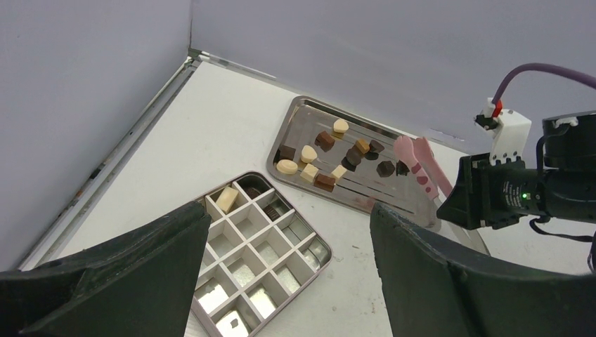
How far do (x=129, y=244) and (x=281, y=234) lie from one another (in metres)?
0.336

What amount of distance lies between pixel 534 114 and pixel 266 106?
616 millimetres

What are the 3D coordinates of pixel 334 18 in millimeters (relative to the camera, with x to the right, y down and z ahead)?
(78, -317, 623)

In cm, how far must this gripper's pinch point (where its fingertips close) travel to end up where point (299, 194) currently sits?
38.9

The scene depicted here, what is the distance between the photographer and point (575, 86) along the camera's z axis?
0.636m

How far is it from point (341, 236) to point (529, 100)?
21.51 inches

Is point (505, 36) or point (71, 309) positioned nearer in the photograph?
point (71, 309)

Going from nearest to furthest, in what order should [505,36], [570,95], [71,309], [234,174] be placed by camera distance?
[71,309], [234,174], [505,36], [570,95]

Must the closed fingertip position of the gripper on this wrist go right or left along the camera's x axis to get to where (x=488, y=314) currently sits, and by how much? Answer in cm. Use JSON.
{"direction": "right", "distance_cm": 4.1}

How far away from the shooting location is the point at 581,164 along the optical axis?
29.6cm

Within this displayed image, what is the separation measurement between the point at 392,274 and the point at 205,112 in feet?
1.817

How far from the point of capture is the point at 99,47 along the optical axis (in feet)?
1.361

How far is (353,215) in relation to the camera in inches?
21.29

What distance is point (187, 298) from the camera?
12.1 centimetres

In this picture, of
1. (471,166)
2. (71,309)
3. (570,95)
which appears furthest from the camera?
(570,95)

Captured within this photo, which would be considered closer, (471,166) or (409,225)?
(409,225)

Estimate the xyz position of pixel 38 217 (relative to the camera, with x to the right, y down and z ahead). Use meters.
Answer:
(-0.352, 0.061, 0.410)

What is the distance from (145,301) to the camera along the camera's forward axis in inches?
3.47

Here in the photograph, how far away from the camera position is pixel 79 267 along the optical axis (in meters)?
0.068

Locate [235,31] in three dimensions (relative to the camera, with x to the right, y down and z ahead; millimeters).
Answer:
(-137, -316, 677)

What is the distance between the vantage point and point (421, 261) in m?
0.087

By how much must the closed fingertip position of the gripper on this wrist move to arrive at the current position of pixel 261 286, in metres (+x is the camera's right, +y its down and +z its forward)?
(-0.040, 0.134, 0.251)

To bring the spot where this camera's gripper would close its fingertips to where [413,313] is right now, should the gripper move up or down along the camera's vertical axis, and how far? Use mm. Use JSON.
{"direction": "down", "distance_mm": 27}

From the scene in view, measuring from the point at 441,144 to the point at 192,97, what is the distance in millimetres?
606

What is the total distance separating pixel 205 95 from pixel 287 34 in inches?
8.83

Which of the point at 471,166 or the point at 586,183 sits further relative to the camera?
the point at 471,166

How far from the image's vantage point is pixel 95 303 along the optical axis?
0.067 metres
